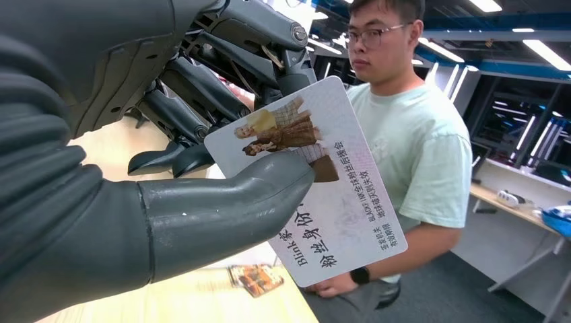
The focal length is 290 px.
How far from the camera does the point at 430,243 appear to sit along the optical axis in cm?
58.9

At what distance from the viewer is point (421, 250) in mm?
592

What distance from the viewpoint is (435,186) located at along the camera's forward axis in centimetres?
59.5

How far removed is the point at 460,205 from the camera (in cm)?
58.9

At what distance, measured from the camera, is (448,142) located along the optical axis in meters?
0.598
